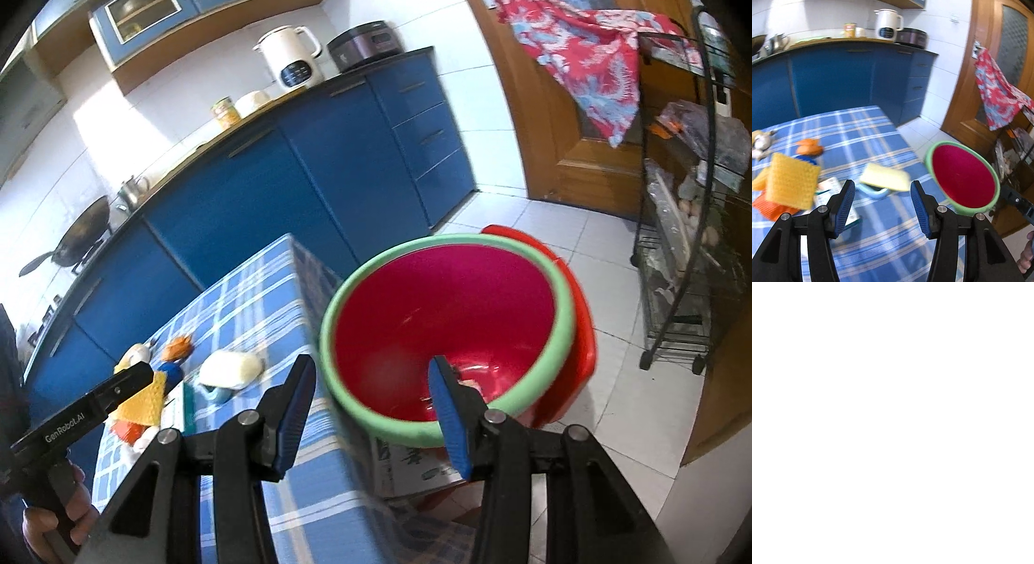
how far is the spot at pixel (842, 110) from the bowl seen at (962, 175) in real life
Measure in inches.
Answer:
19.4 in
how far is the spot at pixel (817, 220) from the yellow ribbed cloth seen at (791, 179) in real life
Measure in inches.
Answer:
5.5 in
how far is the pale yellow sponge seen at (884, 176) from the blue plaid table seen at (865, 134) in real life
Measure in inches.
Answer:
5.9 in
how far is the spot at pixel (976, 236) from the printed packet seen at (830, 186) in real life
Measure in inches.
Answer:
8.4 in
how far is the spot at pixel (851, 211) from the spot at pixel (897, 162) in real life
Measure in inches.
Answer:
5.8 in
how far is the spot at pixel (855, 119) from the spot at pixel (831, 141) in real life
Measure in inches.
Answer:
4.5 in
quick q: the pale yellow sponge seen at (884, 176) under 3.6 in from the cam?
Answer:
no
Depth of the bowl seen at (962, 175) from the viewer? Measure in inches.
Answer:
17.4 in
